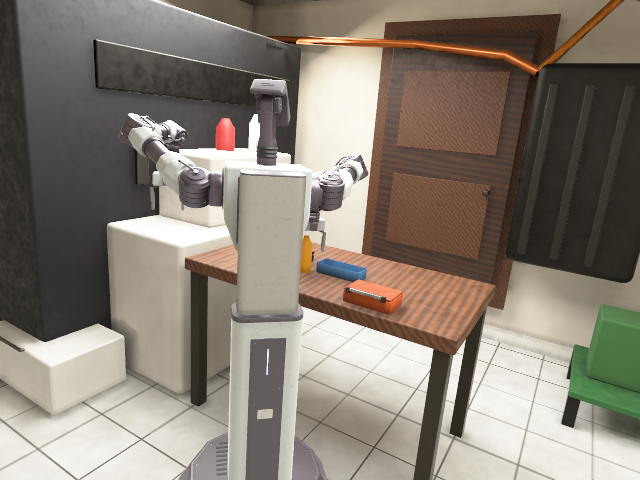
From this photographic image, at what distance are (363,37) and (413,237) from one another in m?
1.616

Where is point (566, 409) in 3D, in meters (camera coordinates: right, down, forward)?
(1.309, 0.900, 2.344)

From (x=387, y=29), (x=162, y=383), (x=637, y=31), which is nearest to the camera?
(x=162, y=383)

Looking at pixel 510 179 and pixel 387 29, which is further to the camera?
pixel 387 29

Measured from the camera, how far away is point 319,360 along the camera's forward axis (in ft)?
9.271

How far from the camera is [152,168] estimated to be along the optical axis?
2.602 meters

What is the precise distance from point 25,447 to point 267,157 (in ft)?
5.666

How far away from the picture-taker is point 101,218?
2.386m

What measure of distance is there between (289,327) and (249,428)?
0.345 metres

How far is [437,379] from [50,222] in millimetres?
1923

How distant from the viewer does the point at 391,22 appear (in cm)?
323.9

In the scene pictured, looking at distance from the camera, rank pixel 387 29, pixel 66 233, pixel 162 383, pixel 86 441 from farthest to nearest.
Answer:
pixel 387 29
pixel 162 383
pixel 66 233
pixel 86 441

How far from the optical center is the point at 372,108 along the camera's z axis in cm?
352.9

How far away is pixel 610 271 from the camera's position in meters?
2.539

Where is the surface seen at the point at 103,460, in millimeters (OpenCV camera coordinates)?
(-929, 946, 1893)

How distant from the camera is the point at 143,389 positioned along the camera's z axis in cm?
239.5

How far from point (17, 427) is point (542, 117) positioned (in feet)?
10.421

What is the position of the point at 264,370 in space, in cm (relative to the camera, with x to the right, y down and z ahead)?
(-16.3, 38.3, 129.7)

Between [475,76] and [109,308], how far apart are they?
273.4cm

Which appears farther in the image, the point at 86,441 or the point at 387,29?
the point at 387,29

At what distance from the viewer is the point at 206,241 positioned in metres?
2.285

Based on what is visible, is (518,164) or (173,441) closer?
(173,441)

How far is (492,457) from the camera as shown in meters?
2.089
